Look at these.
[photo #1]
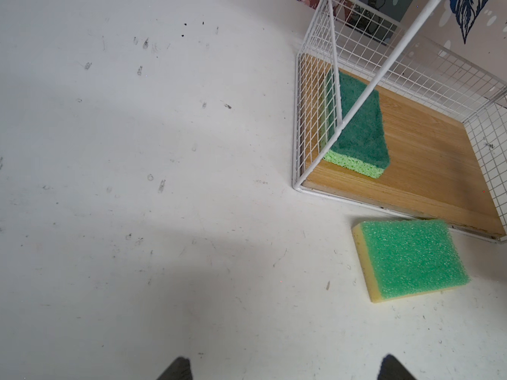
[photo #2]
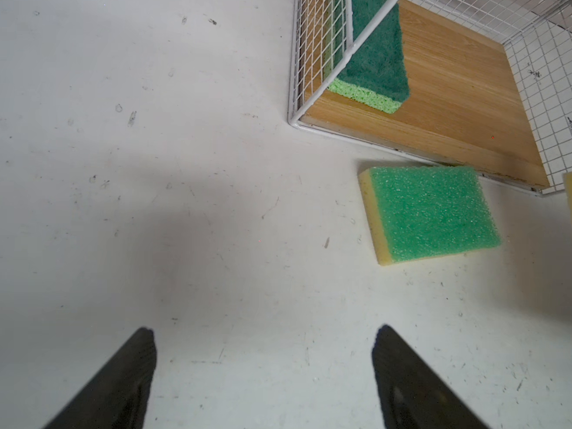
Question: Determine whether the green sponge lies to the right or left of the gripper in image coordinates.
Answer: right

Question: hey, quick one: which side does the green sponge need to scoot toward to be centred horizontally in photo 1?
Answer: left

